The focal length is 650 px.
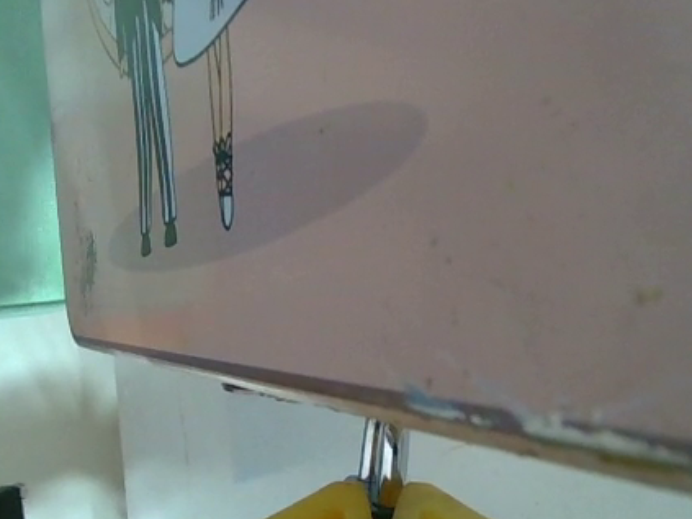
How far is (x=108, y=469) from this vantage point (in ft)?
2.04

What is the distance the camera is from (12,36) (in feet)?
1.38

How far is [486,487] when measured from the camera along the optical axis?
162mm

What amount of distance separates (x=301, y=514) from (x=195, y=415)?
314mm

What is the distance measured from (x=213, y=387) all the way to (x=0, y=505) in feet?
0.58

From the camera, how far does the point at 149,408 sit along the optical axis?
1.548 feet

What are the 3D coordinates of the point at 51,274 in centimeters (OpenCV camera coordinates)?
(-20.4, 1.0, 45.1)

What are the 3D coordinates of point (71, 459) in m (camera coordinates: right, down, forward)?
(-0.258, 0.188, 0.604)

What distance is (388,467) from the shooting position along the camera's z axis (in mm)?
88

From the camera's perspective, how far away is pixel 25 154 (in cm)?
43.2

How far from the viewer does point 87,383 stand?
611 mm

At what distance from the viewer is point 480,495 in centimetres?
16.4

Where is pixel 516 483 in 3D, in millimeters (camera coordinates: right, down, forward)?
(42, 55, 153)

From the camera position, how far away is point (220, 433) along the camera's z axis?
0.34 m
